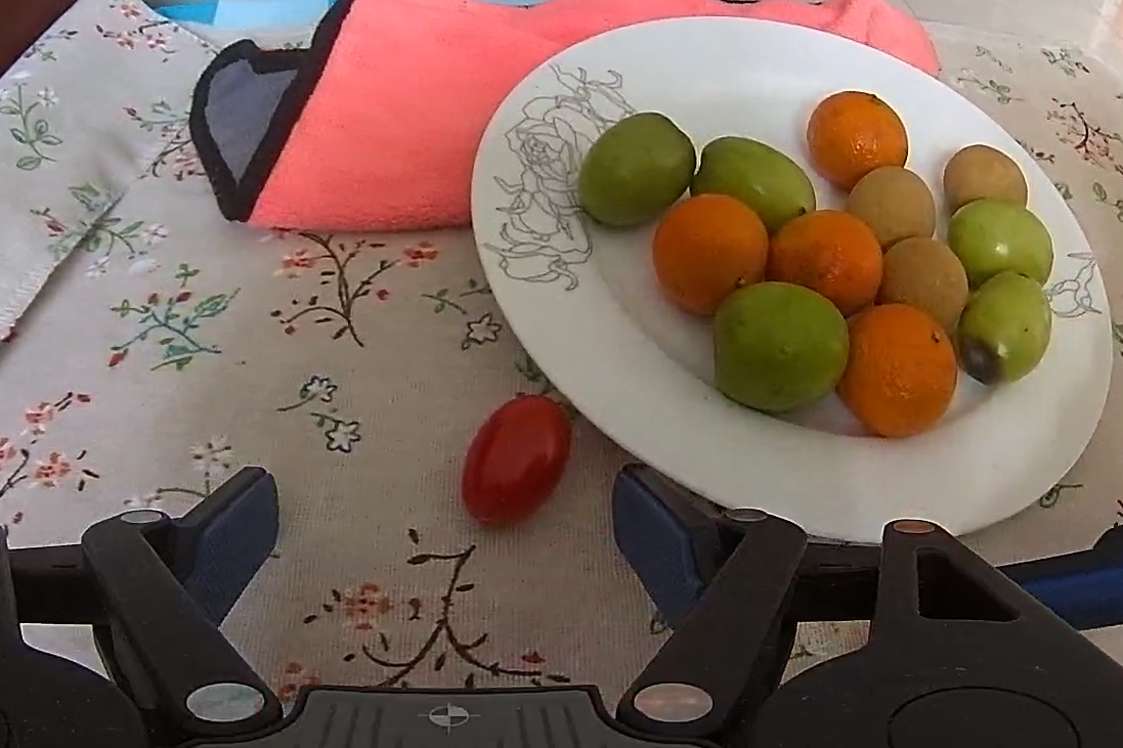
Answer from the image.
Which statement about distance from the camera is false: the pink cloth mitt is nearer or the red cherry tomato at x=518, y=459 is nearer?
The pink cloth mitt is nearer
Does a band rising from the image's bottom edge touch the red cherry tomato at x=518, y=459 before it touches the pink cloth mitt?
Yes
